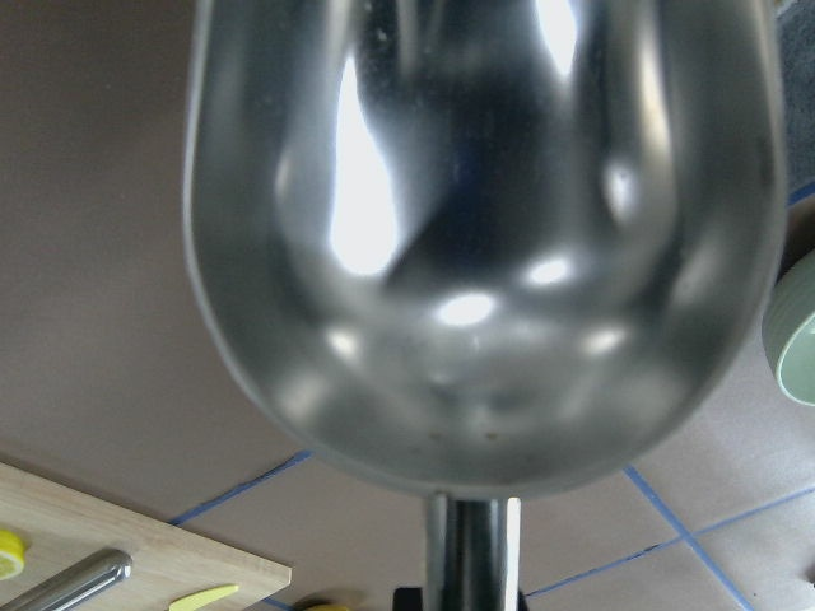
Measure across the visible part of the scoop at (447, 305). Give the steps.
True size ≈ 12.4 cm
Opposite edges: (201, 305), (759, 305)
Size in pixels = 759 - 201 = 558 px
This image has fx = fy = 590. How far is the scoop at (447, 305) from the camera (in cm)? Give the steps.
Depth = focal length * true size / size in pixels = 590 * 12.4 / 558 = 13.1 cm
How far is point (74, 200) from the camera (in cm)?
29.4
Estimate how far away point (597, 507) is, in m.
0.573
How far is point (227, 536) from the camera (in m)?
0.528
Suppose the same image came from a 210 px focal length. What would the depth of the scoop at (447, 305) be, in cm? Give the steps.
Depth = focal length * true size / size in pixels = 210 * 12.4 / 558 = 4.7 cm
